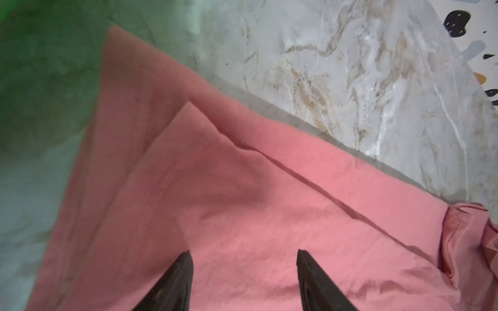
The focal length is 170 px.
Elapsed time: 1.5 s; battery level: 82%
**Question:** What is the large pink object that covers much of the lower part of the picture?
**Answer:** A folded cloth

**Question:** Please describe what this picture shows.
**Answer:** A folded pink cloth lies on a pale, marbled surface, with two dark gripper tips at the bottom edge and a blurred green object in the upper left corner.

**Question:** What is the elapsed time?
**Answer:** 1.5 s

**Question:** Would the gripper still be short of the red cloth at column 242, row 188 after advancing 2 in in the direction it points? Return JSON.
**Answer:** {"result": false}

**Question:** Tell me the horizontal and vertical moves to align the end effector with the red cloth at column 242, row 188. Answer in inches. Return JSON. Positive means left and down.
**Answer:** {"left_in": 0.0, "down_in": -0.8}

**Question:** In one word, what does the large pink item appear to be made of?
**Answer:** Fabric

